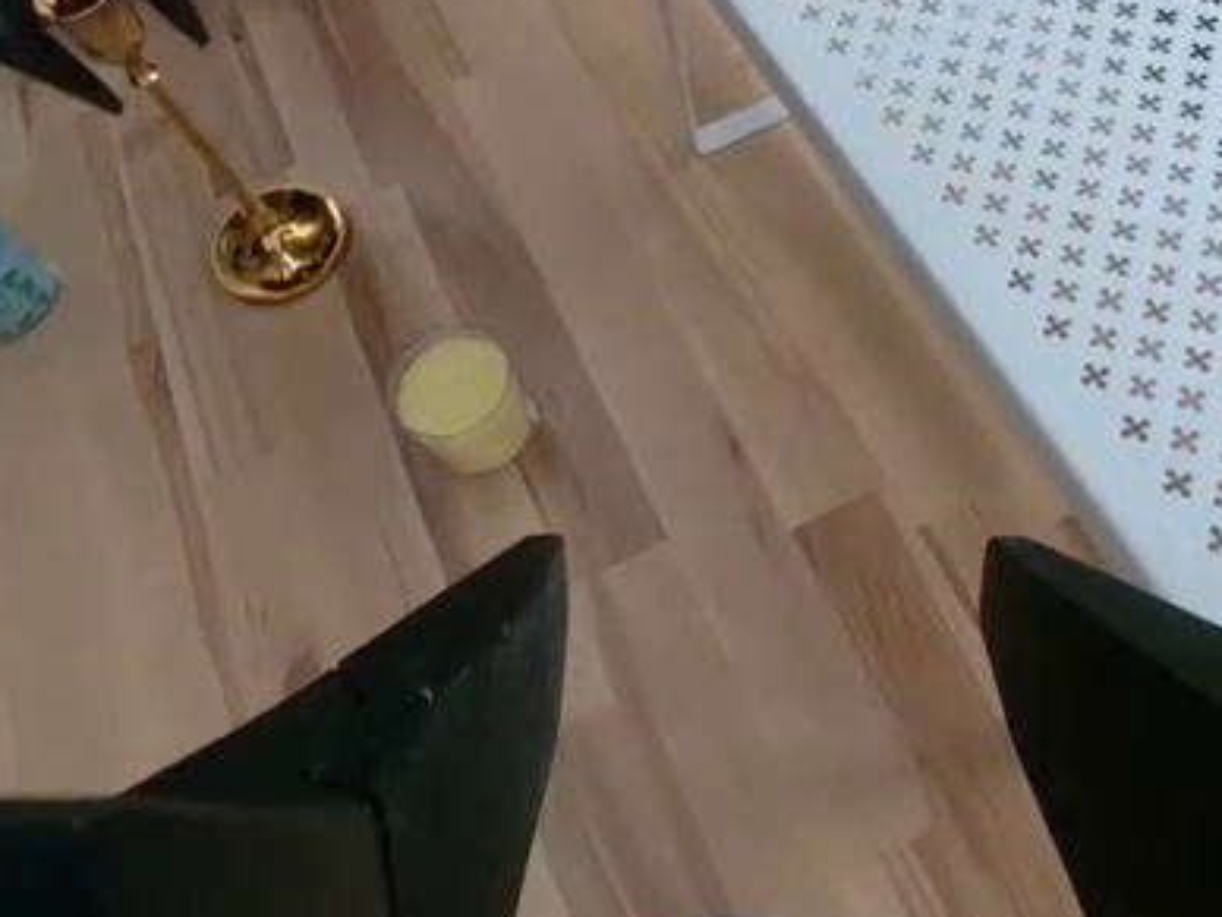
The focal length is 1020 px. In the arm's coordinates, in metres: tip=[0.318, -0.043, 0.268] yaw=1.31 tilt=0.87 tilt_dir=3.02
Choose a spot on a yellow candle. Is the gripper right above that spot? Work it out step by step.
Yellow candle: at (464, 411)
Spot straight below the gripper: (849, 842)
Gap right in the image ≈ -0.138 m
Gap up in the image ≈ 0.152 m
Image right, in the arm's axes = (cos(yaw), sin(yaw)) = (cos(1.31), sin(1.31)) = (0.258, 0.966)
Image up, in the arm's axes = (-sin(yaw), cos(yaw)) = (-0.966, 0.258)
Move = gap right × image right + gap up × image up = -0.138 × (0.258, 0.966) + 0.152 × (-0.966, 0.258) = (-0.182, -0.094) m
New position = tip + move = (0.318, -0.043) + (-0.182, -0.094) = (0.136, -0.137) m
Length of the move = √((-0.182)² + (-0.094)²) = 0.205 m
Lined up (within 0.02 m)? 0.205 ≥ 0.02, so no
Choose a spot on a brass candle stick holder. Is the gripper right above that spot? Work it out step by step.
Brass candle stick holder: at (281, 237)
Spot straight below the gripper: (849, 842)
Gap right in the image ≈ -0.250 m
Gap up in the image ≈ 0.265 m
Image right, in the arm's axes = (cos(yaw), sin(yaw)) = (cos(1.31), sin(1.31)) = (0.258, 0.966)
Image up, in the arm's axes = (-sin(yaw), cos(yaw)) = (-0.966, 0.258)
Move = gap right × image right + gap up × image up = -0.250 × (0.258, 0.966) + 0.265 × (-0.966, 0.258) = (-0.320, -0.173) m
New position = tip + move = (0.318, -0.043) + (-0.320, -0.173) = (-0.002, -0.216) m
Length of the move = √((-0.320)² + (-0.173)²) = 0.364 m
Lined up (within 0.02 m)? 0.364 ≥ 0.02, so no
